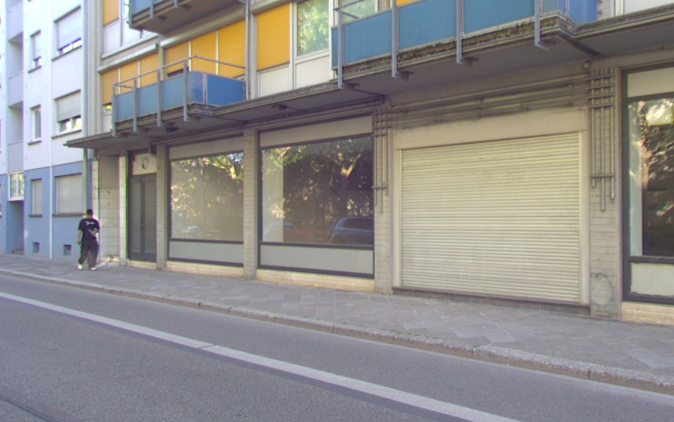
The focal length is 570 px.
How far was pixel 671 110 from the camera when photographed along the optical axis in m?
7.54

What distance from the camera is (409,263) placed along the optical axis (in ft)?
33.6

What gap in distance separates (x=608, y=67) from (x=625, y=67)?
22cm

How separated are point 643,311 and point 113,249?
1632 centimetres

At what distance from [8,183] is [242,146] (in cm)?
1656

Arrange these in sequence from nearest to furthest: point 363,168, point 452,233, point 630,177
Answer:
point 630,177, point 452,233, point 363,168

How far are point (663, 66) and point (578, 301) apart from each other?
3.29 meters

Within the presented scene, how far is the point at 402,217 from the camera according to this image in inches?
407

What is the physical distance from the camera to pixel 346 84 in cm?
945

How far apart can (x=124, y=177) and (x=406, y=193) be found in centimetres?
1058

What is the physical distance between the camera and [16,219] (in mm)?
25623

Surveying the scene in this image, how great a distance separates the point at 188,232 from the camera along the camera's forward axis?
54.1ft

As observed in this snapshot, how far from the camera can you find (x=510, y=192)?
8.82m

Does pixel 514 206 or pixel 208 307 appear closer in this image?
pixel 514 206

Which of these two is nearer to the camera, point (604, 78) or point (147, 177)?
point (604, 78)

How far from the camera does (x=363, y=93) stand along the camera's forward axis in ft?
33.6

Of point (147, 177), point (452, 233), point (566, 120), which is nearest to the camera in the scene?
point (566, 120)

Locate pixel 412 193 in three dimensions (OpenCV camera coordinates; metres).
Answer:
(1.36, -0.31, 10.19)

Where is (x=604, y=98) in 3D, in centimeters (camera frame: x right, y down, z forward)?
(368, -150, 772)

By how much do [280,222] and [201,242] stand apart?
2.45m

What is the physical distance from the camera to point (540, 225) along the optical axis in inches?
335

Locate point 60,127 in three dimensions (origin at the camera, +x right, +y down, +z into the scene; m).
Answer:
(-10.13, -3.00, 21.62)

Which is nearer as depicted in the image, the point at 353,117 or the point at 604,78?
the point at 604,78
